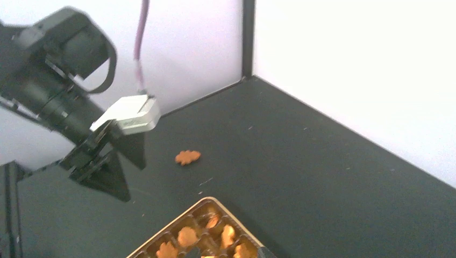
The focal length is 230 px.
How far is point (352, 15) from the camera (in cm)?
49.1
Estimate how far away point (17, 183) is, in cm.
51.0
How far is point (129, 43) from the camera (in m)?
0.582
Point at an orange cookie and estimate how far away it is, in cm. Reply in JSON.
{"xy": [187, 156], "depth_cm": 53.7}
